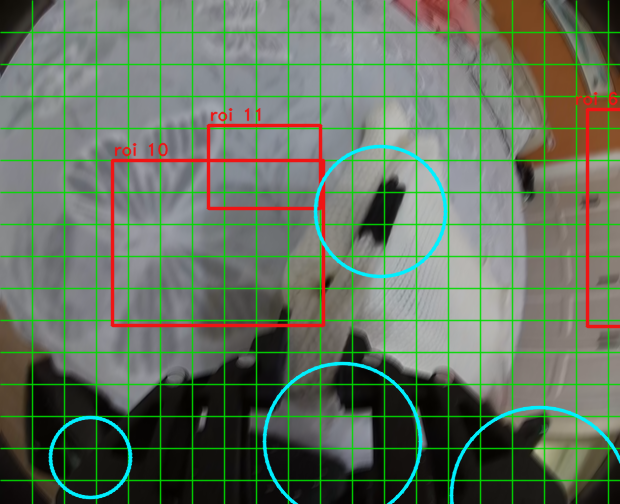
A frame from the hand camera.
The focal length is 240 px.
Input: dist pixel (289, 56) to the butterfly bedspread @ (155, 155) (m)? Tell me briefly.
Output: Somewhere around 0.152 metres.
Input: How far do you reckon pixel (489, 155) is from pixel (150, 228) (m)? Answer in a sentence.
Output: They're about 0.878 metres apart.
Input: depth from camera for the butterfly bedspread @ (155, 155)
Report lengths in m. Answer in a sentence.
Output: Its depth is about 0.107 metres.
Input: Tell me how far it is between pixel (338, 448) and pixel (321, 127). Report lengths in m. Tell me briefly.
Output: Roughly 0.273 metres in a straight line.
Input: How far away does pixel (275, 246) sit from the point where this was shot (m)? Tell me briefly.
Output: Approximately 0.145 metres.
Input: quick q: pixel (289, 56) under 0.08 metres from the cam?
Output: Nope
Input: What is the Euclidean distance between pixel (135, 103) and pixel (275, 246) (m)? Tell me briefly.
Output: Close to 0.134 metres.
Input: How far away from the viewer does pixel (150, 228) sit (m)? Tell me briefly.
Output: Roughly 0.106 metres from the viewpoint.
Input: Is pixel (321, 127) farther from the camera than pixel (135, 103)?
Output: Yep
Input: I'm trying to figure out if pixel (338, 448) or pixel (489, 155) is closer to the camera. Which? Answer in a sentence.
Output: Pixel (338, 448) sits closer.
